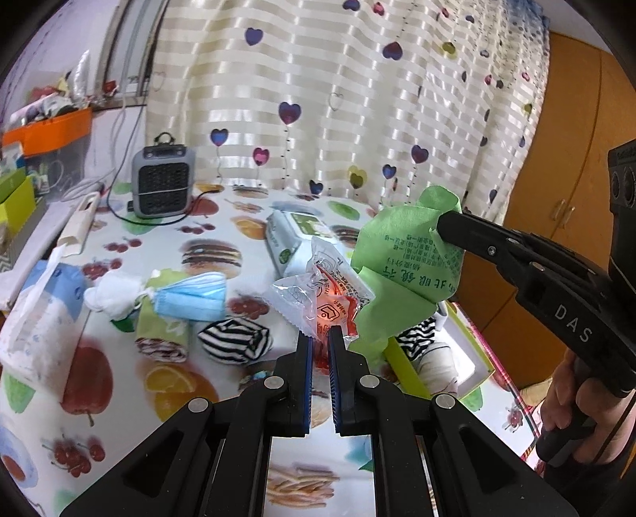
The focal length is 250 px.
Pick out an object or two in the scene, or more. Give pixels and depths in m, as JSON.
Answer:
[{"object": "crumpled green printed bag", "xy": [402, 275], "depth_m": 0.157}]

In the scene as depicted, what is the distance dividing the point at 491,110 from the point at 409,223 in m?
0.970

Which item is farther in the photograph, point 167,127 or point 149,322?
point 167,127

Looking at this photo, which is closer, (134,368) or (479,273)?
(134,368)

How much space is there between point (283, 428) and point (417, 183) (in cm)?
88.7

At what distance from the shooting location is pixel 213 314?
243 millimetres

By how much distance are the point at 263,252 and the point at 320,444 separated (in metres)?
0.294

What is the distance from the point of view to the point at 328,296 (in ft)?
0.441

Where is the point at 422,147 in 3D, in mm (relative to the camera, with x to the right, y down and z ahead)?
(355, -413, 698)

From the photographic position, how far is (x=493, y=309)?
0.878 metres

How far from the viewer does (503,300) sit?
2.729 feet

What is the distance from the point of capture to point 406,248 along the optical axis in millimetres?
151

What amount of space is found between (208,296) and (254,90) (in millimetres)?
513

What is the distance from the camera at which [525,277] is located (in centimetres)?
7.3

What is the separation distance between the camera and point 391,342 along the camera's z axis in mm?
278

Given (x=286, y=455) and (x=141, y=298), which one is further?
(x=141, y=298)

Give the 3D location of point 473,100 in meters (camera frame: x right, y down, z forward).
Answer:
(0.546, -0.596, 0.572)

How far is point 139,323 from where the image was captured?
189mm
